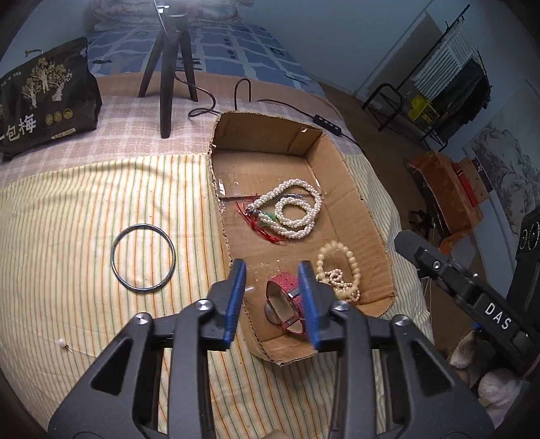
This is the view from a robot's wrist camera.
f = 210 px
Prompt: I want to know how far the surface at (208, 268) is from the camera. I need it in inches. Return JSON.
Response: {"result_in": 8}

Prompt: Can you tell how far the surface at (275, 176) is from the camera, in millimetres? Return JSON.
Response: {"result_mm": 280}

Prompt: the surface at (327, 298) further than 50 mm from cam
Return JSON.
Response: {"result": true}

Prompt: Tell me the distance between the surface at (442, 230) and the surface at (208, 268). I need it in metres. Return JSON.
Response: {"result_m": 1.67}

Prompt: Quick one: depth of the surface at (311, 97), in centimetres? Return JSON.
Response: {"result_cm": 50}

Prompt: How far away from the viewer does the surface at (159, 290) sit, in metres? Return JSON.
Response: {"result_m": 0.17}

